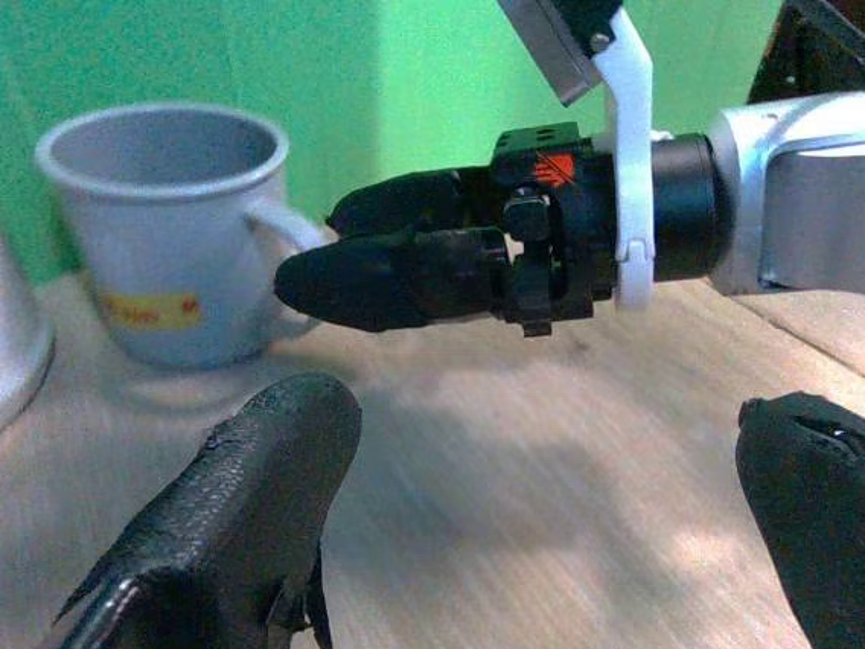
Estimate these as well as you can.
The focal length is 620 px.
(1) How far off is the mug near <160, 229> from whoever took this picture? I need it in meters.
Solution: 0.201 meters
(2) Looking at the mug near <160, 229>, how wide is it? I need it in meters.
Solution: 0.076 meters
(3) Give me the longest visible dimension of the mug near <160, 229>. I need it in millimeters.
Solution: 106 millimeters
